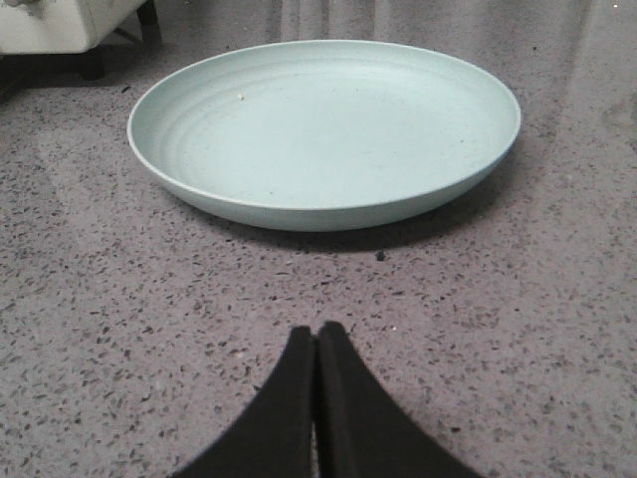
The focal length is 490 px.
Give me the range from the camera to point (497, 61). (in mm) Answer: 384 mm.
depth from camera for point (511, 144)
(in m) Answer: 0.215 m.
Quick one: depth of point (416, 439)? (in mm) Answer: 69 mm.
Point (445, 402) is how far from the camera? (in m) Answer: 0.150 m.
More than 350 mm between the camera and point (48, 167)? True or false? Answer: False.
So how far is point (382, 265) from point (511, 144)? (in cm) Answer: 7.9 cm.
